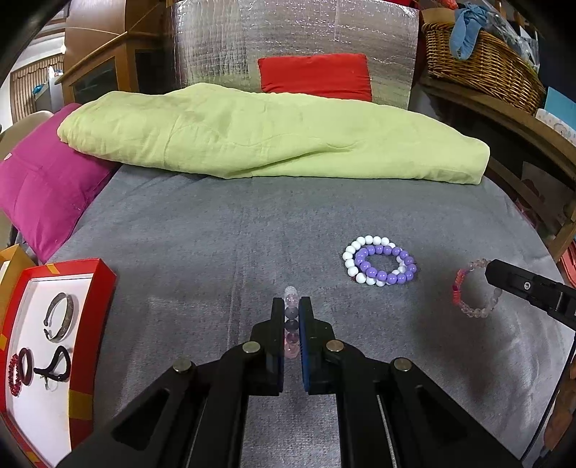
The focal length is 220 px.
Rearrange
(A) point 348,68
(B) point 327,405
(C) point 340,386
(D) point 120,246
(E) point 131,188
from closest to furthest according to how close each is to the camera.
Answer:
(C) point 340,386 < (B) point 327,405 < (D) point 120,246 < (E) point 131,188 < (A) point 348,68

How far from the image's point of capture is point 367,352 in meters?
0.145

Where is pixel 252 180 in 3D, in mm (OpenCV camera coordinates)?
(-52, -99, 316)

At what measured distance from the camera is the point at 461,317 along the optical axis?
0.155m

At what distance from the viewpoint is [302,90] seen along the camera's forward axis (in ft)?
2.085

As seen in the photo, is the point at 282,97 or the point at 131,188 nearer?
the point at 131,188

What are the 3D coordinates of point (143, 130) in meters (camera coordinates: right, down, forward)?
(-0.222, -0.181, 0.252)

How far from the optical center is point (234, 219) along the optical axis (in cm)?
25.2

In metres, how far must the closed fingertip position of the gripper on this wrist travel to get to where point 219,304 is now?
0.076

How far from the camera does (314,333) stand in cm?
8.8

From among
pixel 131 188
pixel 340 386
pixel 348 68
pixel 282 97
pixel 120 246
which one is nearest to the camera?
pixel 340 386

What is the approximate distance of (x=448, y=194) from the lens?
0.308 m

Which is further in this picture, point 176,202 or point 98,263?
point 176,202

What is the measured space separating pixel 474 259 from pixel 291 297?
0.246m

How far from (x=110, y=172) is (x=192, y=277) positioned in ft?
1.130

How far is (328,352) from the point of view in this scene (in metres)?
0.076

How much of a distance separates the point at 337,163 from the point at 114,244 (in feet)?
1.114

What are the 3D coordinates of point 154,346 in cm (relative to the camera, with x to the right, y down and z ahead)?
(-11.0, 8.2, 14.5)

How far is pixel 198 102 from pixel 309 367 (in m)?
0.491

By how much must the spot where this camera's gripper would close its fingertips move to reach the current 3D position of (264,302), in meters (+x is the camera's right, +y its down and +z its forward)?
(-0.019, 0.011, 0.049)

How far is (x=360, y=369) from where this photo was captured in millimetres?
66

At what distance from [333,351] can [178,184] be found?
333mm

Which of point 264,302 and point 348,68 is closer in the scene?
point 264,302

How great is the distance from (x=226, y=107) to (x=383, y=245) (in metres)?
0.345

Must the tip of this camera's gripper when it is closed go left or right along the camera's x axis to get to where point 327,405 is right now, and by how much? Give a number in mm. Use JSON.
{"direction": "right", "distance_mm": 27}

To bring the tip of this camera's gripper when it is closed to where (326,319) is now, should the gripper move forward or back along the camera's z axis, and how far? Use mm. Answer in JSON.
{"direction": "forward", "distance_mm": 36}

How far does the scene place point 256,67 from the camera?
2.086 feet
